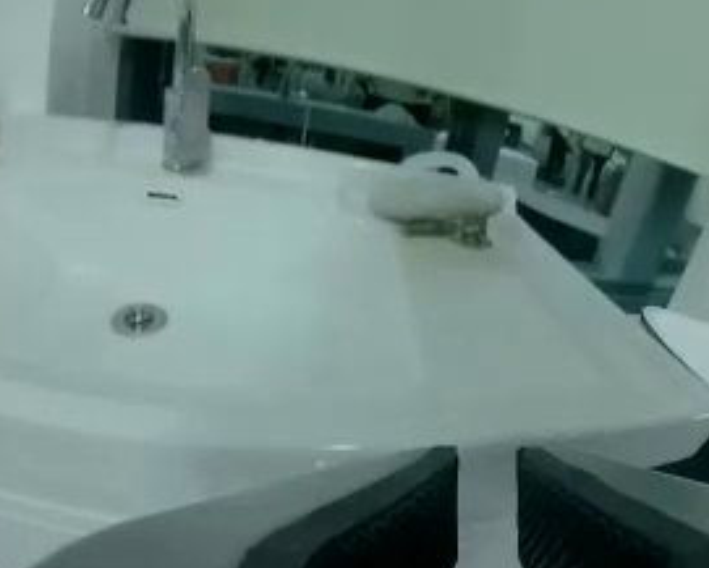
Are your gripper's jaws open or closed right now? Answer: Open, with a narrow gap
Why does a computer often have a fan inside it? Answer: The fan moves air to carry heat away from parts such as the processor.
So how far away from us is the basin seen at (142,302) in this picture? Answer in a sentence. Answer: The z-distance from the camera to the basin seen at (142,302) is 19.4 inches.
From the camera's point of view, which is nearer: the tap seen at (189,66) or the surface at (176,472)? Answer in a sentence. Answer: Between the tap seen at (189,66) and the surface at (176,472), the one closer to the camera is the surface at (176,472).
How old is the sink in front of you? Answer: Can't tell from a photo
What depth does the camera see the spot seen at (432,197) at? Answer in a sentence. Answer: The spot seen at (432,197) appears at a camera distance of 19.1 inches.
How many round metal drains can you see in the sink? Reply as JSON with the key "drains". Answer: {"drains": 1}
